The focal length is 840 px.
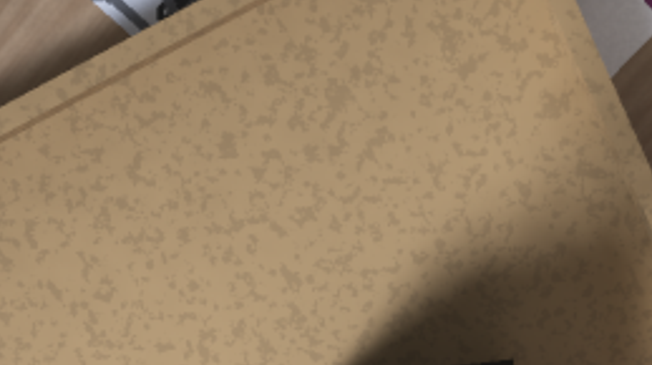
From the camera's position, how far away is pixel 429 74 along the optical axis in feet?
0.47

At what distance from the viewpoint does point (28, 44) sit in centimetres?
15.6

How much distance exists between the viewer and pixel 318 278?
0.504 ft

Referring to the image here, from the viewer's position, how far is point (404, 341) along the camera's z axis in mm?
154

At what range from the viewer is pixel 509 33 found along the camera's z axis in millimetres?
140

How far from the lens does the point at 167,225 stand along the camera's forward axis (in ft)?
0.51

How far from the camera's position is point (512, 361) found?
14.9 cm

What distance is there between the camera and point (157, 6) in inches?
5.97
